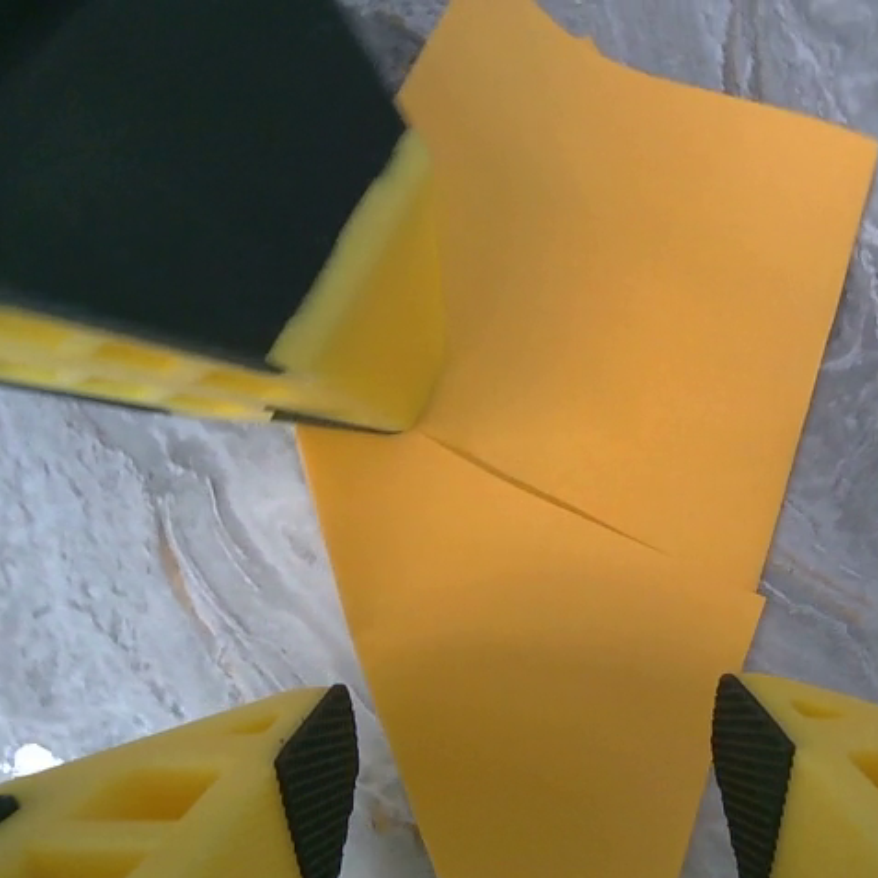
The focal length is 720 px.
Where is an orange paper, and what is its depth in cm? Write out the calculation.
Position in the image: (615, 369)
Edges: (427, 848), (667, 81)
Size in pixels = sqrt((667 - 427)**2 + (848 - 81)**2) = 804 px
True size ~ 15.9 cm
Depth = focal length * true size / size in pixels = 720 * 15.9 / 804 = 14.2 cm
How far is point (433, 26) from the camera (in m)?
0.165
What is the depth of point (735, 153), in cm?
15.2
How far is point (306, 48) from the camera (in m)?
0.078
